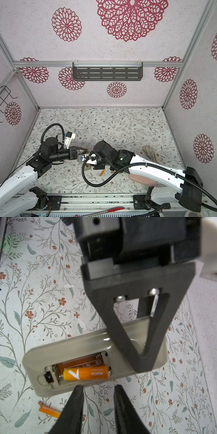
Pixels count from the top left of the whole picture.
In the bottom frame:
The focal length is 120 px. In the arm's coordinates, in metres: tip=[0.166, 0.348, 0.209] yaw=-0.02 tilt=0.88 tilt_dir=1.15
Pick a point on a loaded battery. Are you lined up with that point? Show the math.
Loaded battery: pixel (86, 373)
Going straight down, the gripper lands at: (88, 387)
Error right in the picture ≈ -0.006 m
Error up in the picture ≈ 0.013 m
Picture right, in the arm's axes = (cos(yaw), sin(yaw)) = (cos(-0.02), sin(-0.02)) = (1.000, -0.020)
Picture up, in the arm's axes = (-sin(yaw), cos(yaw)) = (0.020, 1.000)
Move = error right × picture right + error up × picture up = -0.006 × (1.000, -0.020) + 0.013 × (0.020, 1.000) = (-0.006, 0.013) m
New position = tip + move = (0.166, 0.348) + (-0.006, 0.013) = (0.160, 0.361) m
Length of the move = √((-0.006)² + 0.013²) = 0.014 m
Lined up (within 0.02 m)? 0.014 < 0.02, so yes
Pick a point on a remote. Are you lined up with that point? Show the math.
Remote: pixel (77, 347)
Going straight down, the gripper lands at: (88, 387)
Error right in the picture ≈ -0.017 m
Error up in the picture ≈ 0.033 m
Picture right, in the arm's axes = (cos(yaw), sin(yaw)) = (cos(-0.02), sin(-0.02)) = (1.000, -0.020)
Picture up, in the arm's axes = (-sin(yaw), cos(yaw)) = (0.020, 1.000)
Move = error right × picture right + error up × picture up = -0.017 × (1.000, -0.020) + 0.033 × (0.020, 1.000) = (-0.016, 0.033) m
New position = tip + move = (0.166, 0.348) + (-0.016, 0.033) = (0.150, 0.381) m
Length of the move = √((-0.016)² + 0.033²) = 0.037 m
Lined up (within 0.02 m)? 0.037 ≥ 0.02, so no
